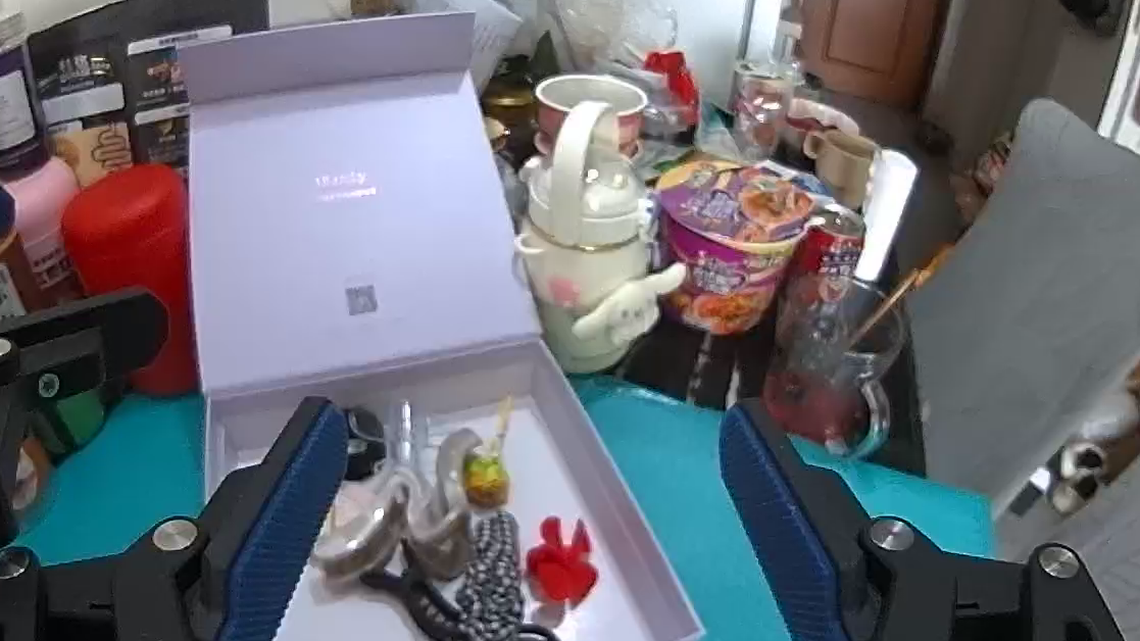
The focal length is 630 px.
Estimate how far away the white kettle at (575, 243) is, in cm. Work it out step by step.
Real size ≈ 9.0 cm
Edge pixels: (525, 266), (650, 209)
Apparent size = √((650 − 525)² + (266 − 209)²) = 137 px
Depth = focal length × real size ÷ apparent size = 630 × 9.0 ÷ 137 = 41.4 cm
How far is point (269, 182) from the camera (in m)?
0.407
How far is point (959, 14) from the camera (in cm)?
281.3
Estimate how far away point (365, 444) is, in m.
0.358
